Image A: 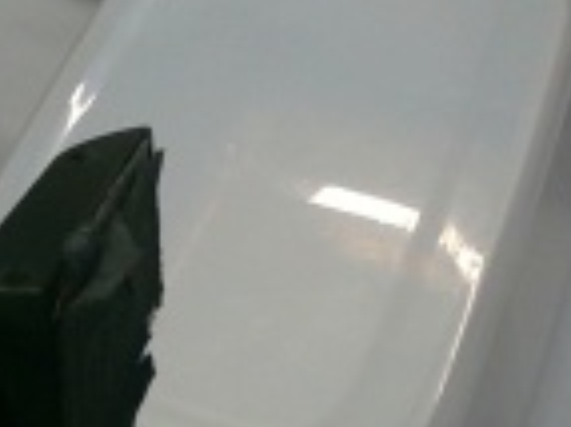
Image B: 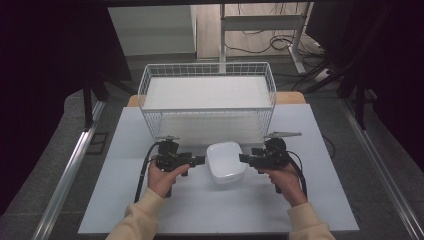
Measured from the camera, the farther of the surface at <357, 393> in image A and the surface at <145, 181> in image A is the surface at <357, 393> in image A.
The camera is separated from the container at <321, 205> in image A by 15.6cm.
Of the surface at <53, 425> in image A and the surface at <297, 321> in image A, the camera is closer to the surface at <53, 425> in image A.
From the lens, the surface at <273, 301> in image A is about 15.1cm away.
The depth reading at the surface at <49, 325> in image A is 7.0cm.
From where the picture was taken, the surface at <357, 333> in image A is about 14.2cm away.
